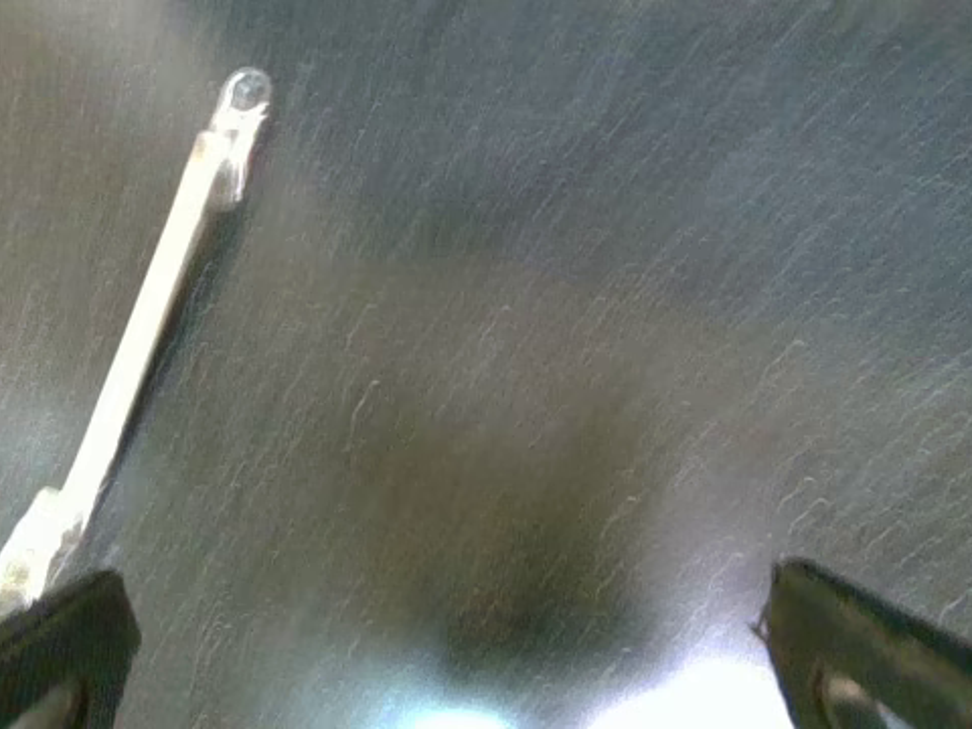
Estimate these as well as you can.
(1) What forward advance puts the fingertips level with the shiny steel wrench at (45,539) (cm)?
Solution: Close to 9.6 cm.
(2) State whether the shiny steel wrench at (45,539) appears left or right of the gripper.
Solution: My answer: left.
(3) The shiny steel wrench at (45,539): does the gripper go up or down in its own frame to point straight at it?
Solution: Move the gripper down.
